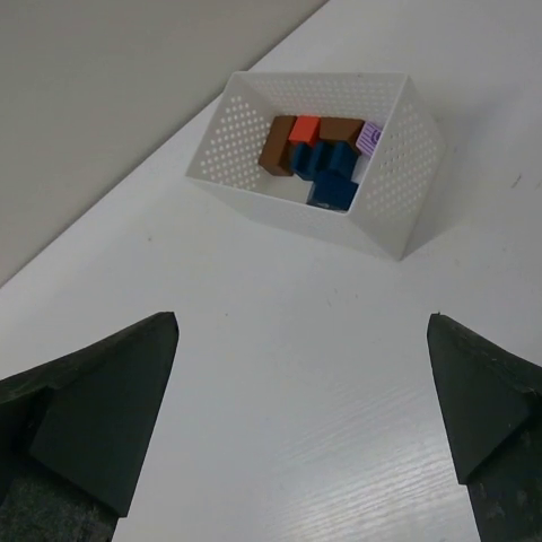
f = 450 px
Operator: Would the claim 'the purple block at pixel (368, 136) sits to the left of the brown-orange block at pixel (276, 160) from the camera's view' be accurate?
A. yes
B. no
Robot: B. no
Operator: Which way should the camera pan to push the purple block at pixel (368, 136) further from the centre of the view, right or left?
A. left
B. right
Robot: A. left
